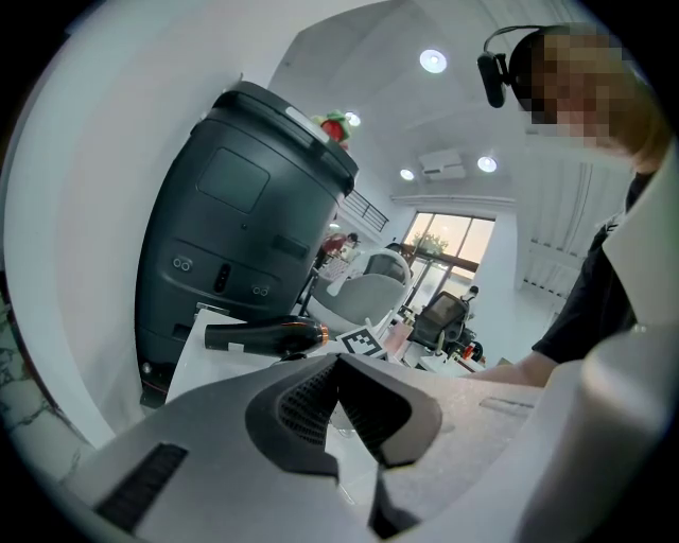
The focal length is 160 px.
[request] How far is the dark grey bin seen at (245,233) from where the picture was taken?
[reply] 1.3 ft
[request] Estimate how far the dark grey bin seen at (245,233) lies from the surface at (385,222) in the physical scene.
[reply] 23.6 ft
[request] please estimate depth for the surface at (385,222)
[reply] 22.5 ft
[request] Compare the depth of the surface at (380,224) and the surface at (441,246). Which is farther?
[reply] The surface at (380,224)
[request] How much more depth does the surface at (466,336) have than the surface at (290,213)?
[reply] 6.5 ft
